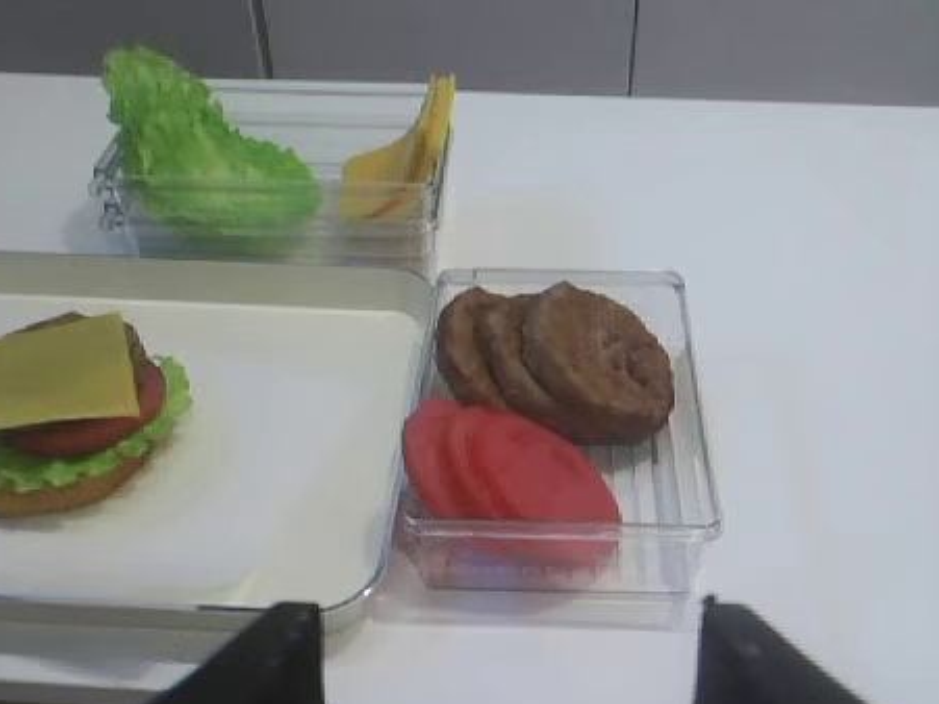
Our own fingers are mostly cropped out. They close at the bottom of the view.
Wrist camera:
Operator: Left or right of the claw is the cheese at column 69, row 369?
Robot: Relative to the end effector, the cheese at column 69, row 369 falls on the left.
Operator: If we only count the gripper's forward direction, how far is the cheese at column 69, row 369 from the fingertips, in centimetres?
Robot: Ignoring sideways offset, the cheese at column 69, row 369 is ahead of the fingertips along the approach axis by 37.4 centimetres.
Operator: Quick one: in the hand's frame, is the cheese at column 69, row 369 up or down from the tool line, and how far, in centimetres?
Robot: The up/down offset of the cheese at column 69, row 369 from the tool axis, in gripper coordinates, is 7.0 centimetres down.
